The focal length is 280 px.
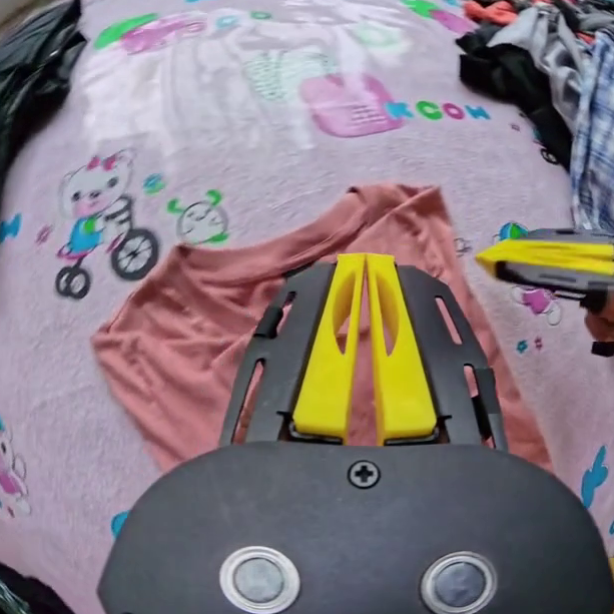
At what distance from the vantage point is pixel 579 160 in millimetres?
252

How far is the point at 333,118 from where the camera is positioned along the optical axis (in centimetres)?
29.4

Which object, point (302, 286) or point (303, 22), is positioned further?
point (303, 22)

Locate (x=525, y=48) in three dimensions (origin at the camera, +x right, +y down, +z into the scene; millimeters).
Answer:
(390, -472, 261)

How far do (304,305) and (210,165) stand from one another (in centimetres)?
25.3

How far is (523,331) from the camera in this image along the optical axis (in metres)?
0.26

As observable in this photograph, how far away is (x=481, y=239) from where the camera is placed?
0.27 metres

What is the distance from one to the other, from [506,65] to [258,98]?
474 mm

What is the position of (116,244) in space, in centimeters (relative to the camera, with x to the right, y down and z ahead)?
(-19.9, -5.5, 25.3)

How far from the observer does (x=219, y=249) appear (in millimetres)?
242

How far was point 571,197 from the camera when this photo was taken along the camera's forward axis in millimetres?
306

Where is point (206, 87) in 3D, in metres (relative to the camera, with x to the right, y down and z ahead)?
(-0.148, -0.282, 0.293)

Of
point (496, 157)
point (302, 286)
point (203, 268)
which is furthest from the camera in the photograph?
point (496, 157)

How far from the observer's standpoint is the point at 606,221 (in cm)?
25.9

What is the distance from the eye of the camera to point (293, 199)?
0.27 meters

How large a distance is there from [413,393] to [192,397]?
0.20m

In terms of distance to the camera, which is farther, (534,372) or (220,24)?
(220,24)

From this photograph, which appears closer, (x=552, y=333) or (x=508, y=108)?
(x=552, y=333)

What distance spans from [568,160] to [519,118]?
122mm

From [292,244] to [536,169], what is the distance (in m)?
0.41

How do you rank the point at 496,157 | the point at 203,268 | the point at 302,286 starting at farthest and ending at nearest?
the point at 496,157, the point at 203,268, the point at 302,286

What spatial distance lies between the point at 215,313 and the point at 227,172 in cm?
14.8

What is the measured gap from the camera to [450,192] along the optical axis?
0.28 metres
